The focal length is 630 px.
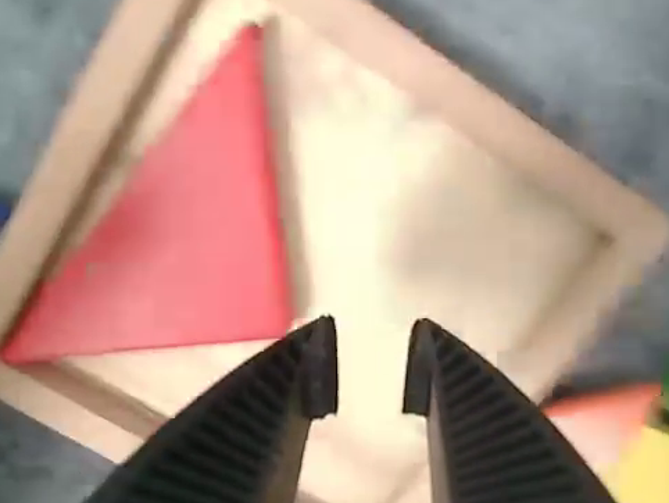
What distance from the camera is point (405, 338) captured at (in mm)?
153

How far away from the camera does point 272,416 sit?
102 mm

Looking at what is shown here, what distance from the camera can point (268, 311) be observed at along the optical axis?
146 millimetres

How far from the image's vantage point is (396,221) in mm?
143

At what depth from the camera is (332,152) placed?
0.139 m

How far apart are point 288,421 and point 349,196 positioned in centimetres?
5.7

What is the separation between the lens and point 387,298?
15.0 centimetres

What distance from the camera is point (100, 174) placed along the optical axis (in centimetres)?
14.6

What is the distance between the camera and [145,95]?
0.139 m

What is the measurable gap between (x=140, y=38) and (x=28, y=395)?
9.2 centimetres

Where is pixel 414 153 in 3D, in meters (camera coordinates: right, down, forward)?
(0.017, -0.021, 0.136)

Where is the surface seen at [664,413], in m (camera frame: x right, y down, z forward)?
(0.084, 0.041, 0.159)

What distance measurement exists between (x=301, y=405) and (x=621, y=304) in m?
0.081

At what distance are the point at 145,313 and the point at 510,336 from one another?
0.086 m

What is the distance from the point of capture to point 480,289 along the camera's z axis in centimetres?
14.7

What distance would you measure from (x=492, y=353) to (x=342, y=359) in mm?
37

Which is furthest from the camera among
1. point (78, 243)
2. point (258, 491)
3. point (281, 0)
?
point (78, 243)

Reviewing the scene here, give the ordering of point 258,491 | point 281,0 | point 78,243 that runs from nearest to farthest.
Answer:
1. point 258,491
2. point 281,0
3. point 78,243

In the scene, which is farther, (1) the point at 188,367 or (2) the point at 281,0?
(1) the point at 188,367

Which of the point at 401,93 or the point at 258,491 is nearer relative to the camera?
the point at 258,491

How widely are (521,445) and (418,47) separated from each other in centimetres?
7.9

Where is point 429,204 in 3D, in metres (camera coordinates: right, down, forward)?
(0.021, -0.010, 0.140)
